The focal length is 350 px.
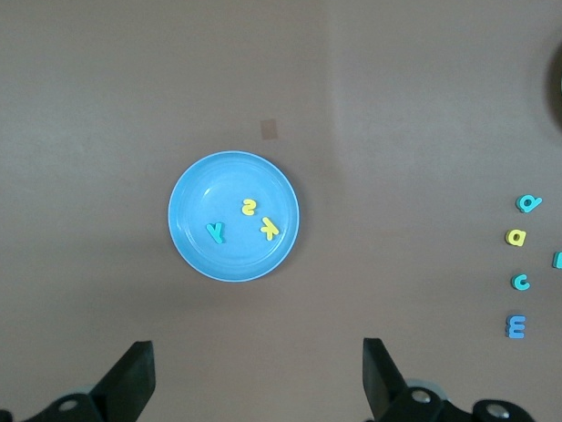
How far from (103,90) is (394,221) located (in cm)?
49.5

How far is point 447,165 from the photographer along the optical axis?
53.9 cm

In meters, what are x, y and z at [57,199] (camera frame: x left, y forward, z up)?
(0.356, 0.560, 0.019)

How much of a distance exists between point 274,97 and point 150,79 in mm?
192

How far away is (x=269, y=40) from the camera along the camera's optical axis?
0.530 metres

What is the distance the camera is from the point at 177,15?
20.88 inches

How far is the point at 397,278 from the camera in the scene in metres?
0.556

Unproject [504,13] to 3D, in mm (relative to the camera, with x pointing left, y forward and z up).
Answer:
(-330, 517, 292)

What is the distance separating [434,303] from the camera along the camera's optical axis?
558mm

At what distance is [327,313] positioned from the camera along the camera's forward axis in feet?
1.852

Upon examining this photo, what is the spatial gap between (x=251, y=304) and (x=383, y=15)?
1.593 ft

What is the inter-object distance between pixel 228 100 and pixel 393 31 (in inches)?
10.58

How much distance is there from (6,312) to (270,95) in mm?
558

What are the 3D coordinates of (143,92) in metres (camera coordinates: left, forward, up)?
(0.211, 0.542, 0.182)

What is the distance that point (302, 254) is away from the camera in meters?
0.557

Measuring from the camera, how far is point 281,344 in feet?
1.874

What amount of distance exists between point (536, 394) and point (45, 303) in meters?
0.817

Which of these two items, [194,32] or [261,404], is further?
[261,404]

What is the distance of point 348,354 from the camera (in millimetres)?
569

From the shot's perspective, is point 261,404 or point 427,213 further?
point 261,404
